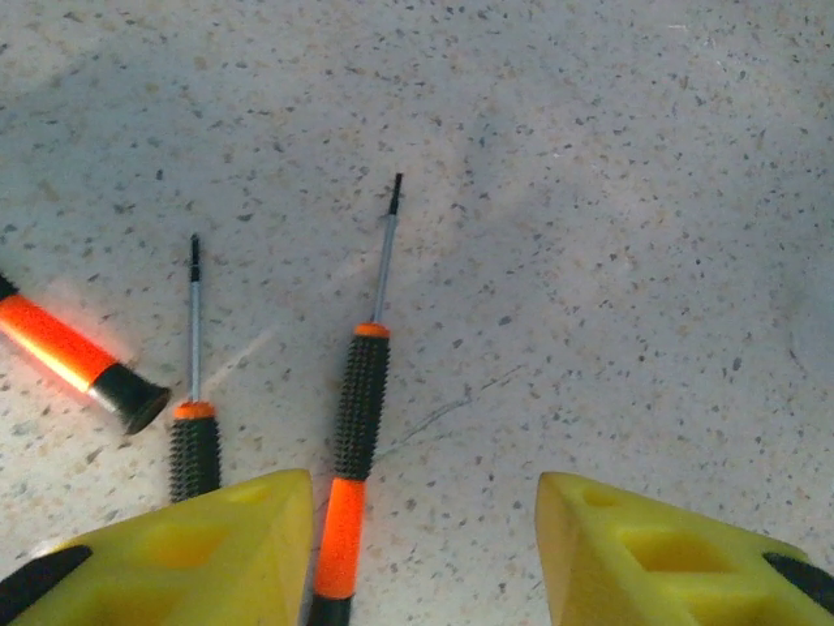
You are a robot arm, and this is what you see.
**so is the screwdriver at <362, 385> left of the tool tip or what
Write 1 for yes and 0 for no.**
1

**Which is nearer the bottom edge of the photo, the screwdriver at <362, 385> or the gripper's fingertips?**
The gripper's fingertips.

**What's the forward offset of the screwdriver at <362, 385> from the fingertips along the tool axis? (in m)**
0.056 m.

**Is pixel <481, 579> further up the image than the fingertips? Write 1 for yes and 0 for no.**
0.

